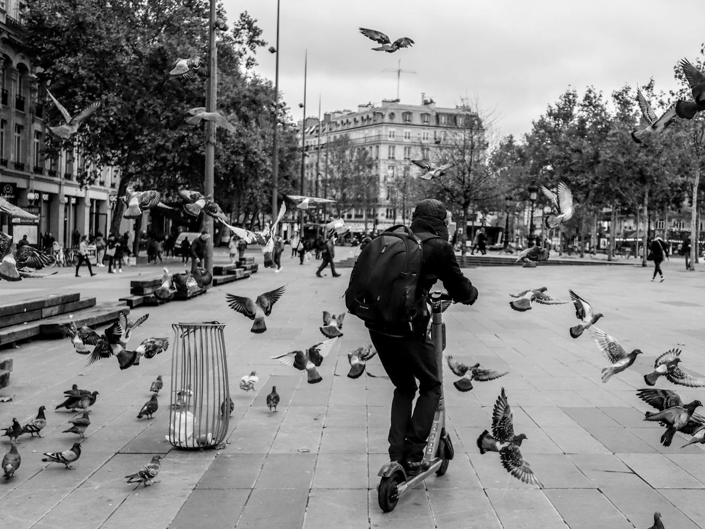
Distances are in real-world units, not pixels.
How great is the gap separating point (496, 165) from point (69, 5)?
21208 millimetres

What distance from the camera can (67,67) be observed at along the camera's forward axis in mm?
36300

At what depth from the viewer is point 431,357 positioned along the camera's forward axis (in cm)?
499

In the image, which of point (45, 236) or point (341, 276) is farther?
point (45, 236)

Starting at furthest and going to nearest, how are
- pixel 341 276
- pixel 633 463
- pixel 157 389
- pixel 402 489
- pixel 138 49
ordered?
pixel 138 49 → pixel 341 276 → pixel 157 389 → pixel 633 463 → pixel 402 489

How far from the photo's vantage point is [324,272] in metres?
32.0

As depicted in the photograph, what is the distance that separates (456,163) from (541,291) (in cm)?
2791

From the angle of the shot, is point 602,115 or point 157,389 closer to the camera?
point 157,389

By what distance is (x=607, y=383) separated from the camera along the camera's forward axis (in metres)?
8.85

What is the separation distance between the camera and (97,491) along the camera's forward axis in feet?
16.8

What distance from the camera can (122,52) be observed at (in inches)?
1430

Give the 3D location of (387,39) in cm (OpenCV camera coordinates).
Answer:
(38, -244, 891)

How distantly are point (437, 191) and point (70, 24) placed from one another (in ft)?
59.8

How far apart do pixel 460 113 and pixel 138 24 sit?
52.0 ft

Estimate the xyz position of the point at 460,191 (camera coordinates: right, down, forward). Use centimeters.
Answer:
(490, -334, 3696)

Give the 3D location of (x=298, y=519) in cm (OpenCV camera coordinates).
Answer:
(-30, 144, 464)

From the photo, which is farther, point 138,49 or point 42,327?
point 138,49

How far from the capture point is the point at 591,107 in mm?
53465

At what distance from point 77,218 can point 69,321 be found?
4560 cm

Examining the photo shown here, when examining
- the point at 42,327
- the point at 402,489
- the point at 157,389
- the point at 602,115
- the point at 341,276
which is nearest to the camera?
the point at 402,489

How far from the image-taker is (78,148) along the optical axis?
40.7m

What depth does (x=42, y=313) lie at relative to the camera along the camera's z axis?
12.1 metres

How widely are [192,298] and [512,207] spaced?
44.5 meters
